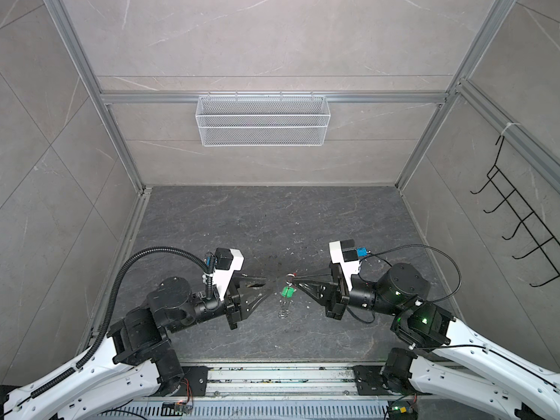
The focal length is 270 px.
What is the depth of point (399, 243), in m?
1.04
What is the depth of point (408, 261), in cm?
98.9
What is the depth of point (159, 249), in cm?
43.2
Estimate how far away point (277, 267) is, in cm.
98.3
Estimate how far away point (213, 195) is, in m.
1.20
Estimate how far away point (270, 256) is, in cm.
100.1
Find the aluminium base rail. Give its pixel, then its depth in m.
(292, 382), 0.764 m
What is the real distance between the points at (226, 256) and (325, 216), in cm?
72.1
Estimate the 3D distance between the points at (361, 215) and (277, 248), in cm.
38.8
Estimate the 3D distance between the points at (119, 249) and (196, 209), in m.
0.34
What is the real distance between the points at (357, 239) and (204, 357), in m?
0.68
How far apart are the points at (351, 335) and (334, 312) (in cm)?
39.5
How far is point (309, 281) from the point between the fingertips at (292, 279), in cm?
3.5
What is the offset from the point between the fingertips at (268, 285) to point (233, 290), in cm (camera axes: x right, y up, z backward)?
-6.8, 0.6, 5.6
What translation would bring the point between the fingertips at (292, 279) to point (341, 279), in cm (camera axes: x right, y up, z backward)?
9.2, 0.6, 2.1
